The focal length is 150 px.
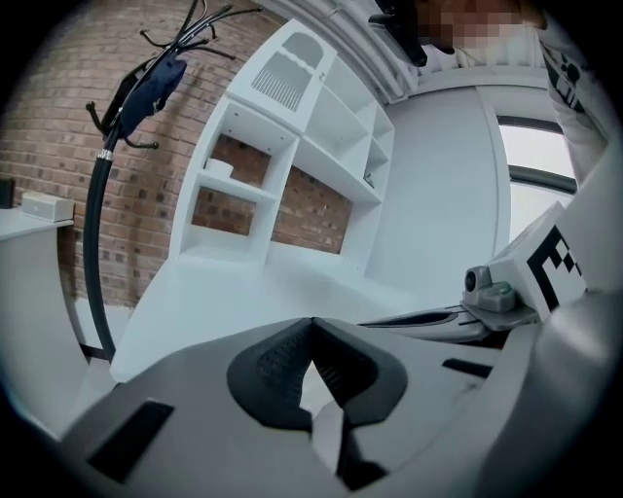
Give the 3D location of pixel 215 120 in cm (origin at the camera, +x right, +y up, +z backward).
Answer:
(-27.1, 36.3, -30.8)

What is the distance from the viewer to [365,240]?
1001mm

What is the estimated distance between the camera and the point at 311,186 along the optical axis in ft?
3.061

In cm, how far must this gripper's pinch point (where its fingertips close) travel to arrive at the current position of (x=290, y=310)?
23.0

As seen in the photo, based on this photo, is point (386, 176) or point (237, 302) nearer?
point (237, 302)

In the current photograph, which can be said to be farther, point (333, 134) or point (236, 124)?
point (333, 134)

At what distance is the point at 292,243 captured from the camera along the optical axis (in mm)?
939

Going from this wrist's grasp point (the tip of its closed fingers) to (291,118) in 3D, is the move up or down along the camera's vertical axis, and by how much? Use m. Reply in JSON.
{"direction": "up", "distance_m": 0.504}

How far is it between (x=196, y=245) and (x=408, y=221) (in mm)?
1366

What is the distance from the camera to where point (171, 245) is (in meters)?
0.321

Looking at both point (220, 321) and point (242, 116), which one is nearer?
point (220, 321)

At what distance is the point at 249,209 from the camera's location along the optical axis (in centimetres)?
73.1

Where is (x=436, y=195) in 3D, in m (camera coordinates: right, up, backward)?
(0.980, 0.379, -0.900)

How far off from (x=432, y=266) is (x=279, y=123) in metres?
1.236

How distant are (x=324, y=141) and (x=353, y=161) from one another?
0.244 m

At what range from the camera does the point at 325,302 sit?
415mm

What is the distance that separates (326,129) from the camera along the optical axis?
30.73 inches

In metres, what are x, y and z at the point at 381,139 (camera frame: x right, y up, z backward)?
(0.575, 0.845, -0.966)

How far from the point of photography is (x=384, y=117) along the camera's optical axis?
80.3 centimetres

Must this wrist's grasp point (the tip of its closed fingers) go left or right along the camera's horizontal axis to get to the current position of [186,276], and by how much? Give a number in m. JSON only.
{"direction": "left", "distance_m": 0.292}

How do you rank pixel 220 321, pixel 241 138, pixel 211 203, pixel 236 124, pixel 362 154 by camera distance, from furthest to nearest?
pixel 362 154 → pixel 211 203 → pixel 241 138 → pixel 236 124 → pixel 220 321

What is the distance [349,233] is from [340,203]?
0.250 meters

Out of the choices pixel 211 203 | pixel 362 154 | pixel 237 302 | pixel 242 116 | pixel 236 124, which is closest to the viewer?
pixel 237 302

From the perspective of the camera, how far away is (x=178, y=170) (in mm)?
488

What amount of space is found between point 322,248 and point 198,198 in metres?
0.850

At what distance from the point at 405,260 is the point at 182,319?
1.284 m

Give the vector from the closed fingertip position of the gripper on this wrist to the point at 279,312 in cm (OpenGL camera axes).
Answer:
(-7.0, -9.0, -18.4)
